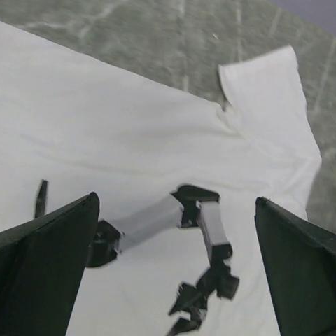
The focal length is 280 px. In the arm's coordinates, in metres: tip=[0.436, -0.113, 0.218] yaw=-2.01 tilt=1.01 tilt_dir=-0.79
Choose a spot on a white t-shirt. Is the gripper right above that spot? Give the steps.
White t-shirt: pixel (69, 119)
Going straight down, the gripper lands at: (100, 189)
Error right in the picture ≈ -0.037 m
Error up in the picture ≈ 0.081 m
Picture right, in the arm's axes = (cos(yaw), sin(yaw)) = (cos(-2.01), sin(-2.01)) = (-0.425, -0.905)
Picture up, in the arm's axes = (-sin(yaw), cos(yaw)) = (0.905, -0.425)
Move = error right × picture right + error up × picture up = -0.037 × (-0.425, -0.905) + 0.081 × (0.905, -0.425) = (0.089, -0.001) m
Goal = tip + move = (0.436, -0.113) + (0.089, -0.001) = (0.525, -0.114) m
Distance to move = √(0.089² + (-0.001)²) = 0.089 m
Lined up (within 0.02 m)? 0.089 ≥ 0.02, so no
